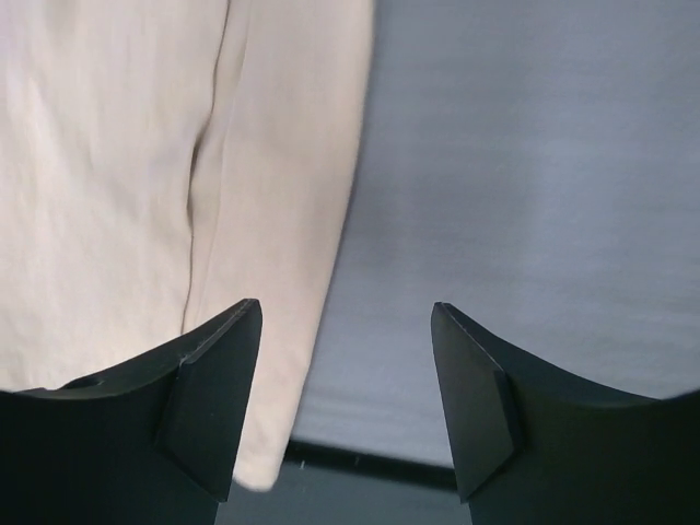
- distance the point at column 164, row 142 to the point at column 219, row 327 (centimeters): 18.6
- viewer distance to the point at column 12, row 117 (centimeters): 27.2
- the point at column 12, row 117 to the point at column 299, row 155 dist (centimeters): 19.2
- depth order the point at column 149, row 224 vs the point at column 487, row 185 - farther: point at column 149, row 224
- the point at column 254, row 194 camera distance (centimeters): 25.5
